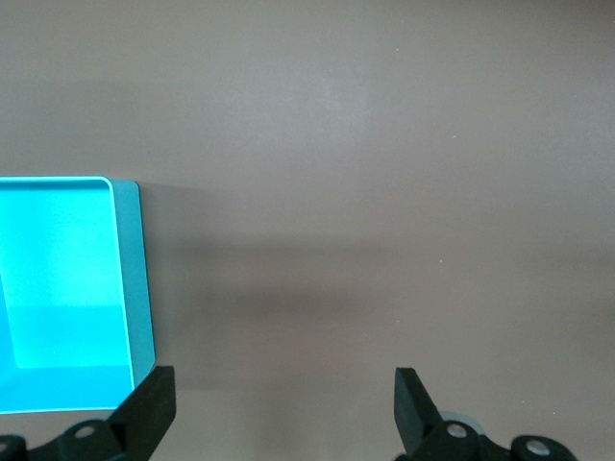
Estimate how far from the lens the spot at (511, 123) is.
About 55.4 cm
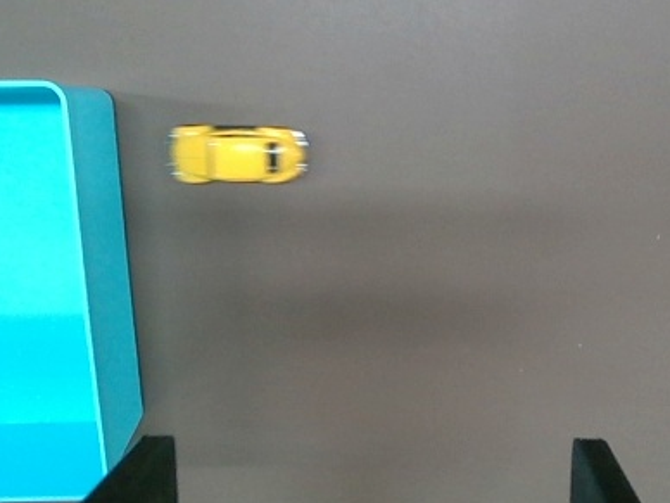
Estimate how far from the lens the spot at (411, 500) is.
About 66.9 cm
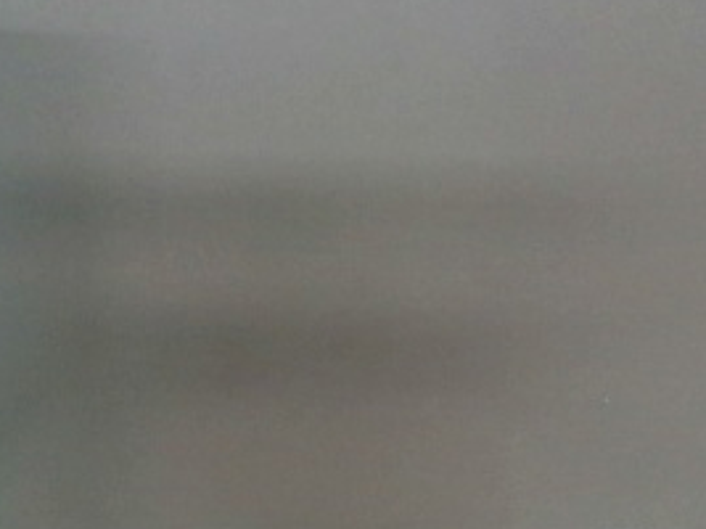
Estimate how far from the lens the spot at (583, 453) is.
About 63.9 cm
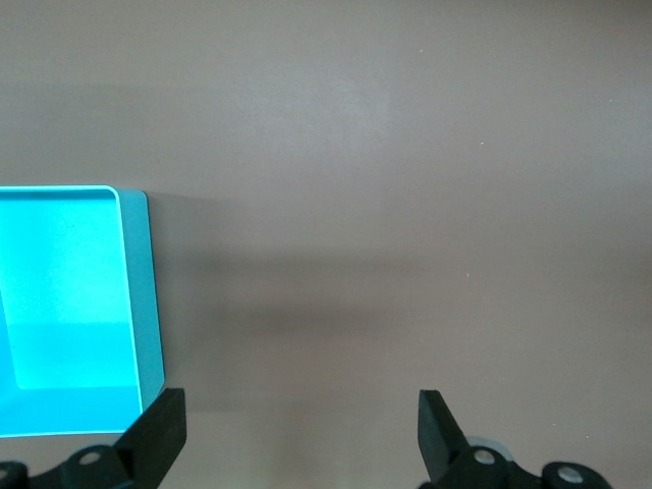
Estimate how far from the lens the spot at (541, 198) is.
About 57.5 cm
